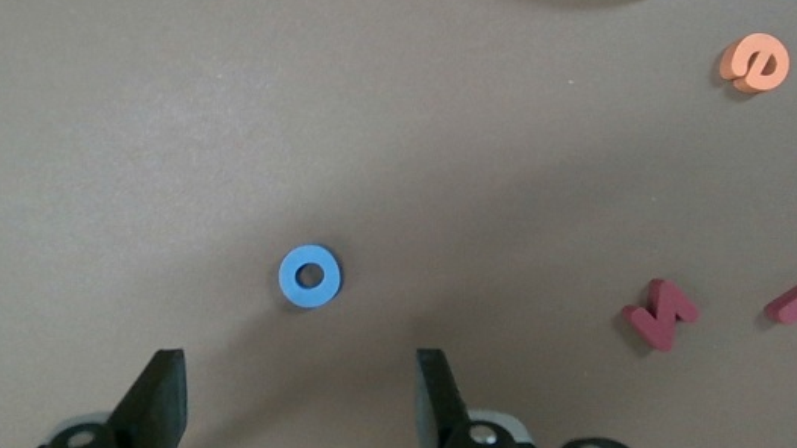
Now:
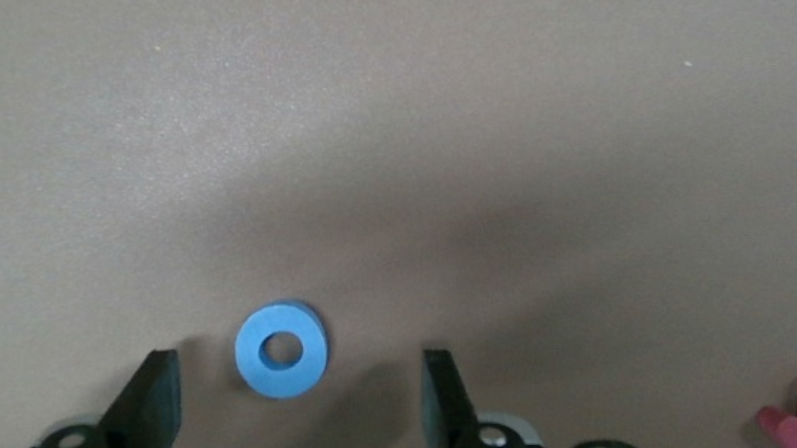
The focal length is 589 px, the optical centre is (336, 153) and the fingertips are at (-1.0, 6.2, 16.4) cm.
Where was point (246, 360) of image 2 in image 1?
[286, 282]
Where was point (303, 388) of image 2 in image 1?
[326, 299]
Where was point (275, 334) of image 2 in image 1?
[305, 265]
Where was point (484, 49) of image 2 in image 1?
[438, 74]
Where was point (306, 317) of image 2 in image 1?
[326, 252]
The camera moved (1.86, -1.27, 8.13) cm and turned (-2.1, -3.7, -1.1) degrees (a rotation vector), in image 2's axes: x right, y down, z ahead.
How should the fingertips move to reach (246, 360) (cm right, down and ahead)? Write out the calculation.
Same point in image 1: (286, 282)
Lens distortion: small
Without the rotation = (286, 282) rotated by (2.1, 3.7, 1.1) degrees = (322, 259)
Shift in y = 259 − 360 = -101 px
Pixels from centre = 259 − 153 = 106 px
Depth = (focal length × move down − pixels from centre × move ahead) / shift = (589 × (-1.27) − 106 × 8.13) / (-101) = (-748.03 − 861.78) / (-101) = -1609.81 / (-101) = 15.9 cm
Right of the camera = (x − centre x) × depth / focal length = (246 − 336) × 15.9 / 589 = -2.4 cm
Down from the camera = (y − centre y) × depth / focal length = (360 − 153) × 15.9 / 589 = 5.6 cm
Offset = (right, down, depth) − fingertips = (-2.4, 5.6, 15.9) − (-1.0, 6.2, 16.4) = (-1.4, -0.6, -0.5) cm
Would the fingertips close on that exact spot? yes
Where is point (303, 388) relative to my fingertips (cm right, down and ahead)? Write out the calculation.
Same point in image 1: (326, 299)
Lens distortion: small
Without the rotation = (326, 299) rotated by (2.1, 3.7, 1.1) degrees = (361, 277)
Shift in y = 277 − 388 = -111 px
Pixels from centre = 277 − 153 = 124 px
Depth = (focal length × move down − pixels from centre × move ahead) / shift = (589 × (-1.27) − 124 × 8.13) / (-111) = (-748.03 − 1008.12) / (-111) = -1756.15 / (-111) = 15.8 cm
Right of the camera = (x − centre x) × depth / focal length = (303 − 336) × 15.8 / 589 = -0.9 cm
Down from the camera = (y − centre y) × depth / focal length = (388 − 153) × 15.8 / 589 = 6.3 cm
Offset = (right, down, depth) − fingertips = (-0.9, 6.3, 15.8) − (-1.0, 6.2, 16.4) = (0.1, 0.1, -0.6) cm
Would the fingertips close on that exact spot? yes
